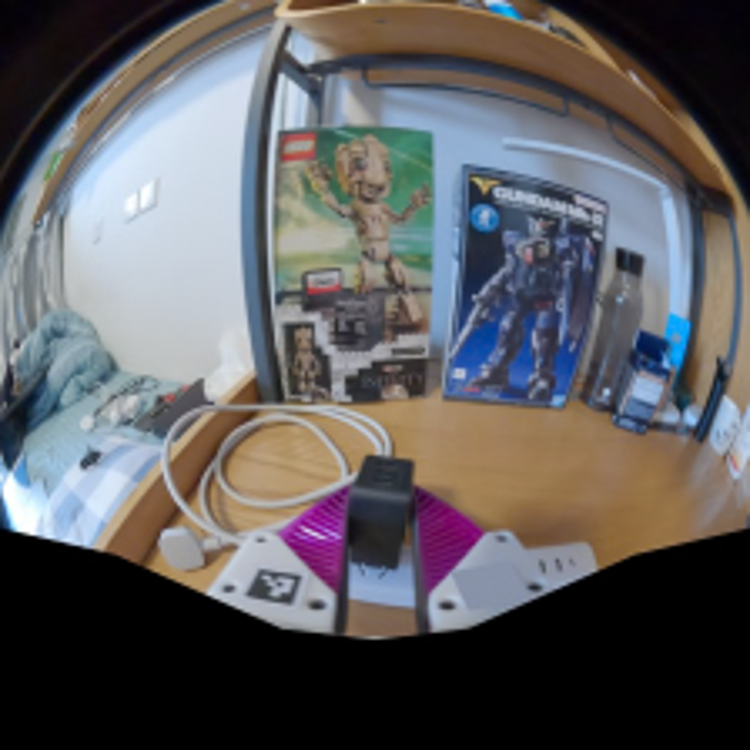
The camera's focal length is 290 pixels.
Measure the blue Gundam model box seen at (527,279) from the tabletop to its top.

29.2 cm.

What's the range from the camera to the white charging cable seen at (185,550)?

15.4 cm.

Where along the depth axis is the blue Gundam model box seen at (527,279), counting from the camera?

29.4 cm.

